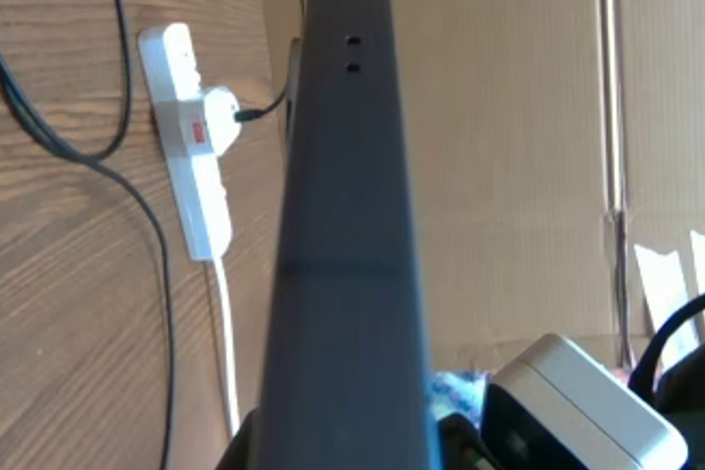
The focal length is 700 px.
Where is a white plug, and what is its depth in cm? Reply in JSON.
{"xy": [199, 128], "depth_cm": 56.7}
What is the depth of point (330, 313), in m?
0.07
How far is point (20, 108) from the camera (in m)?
0.40
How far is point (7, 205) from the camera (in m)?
0.39
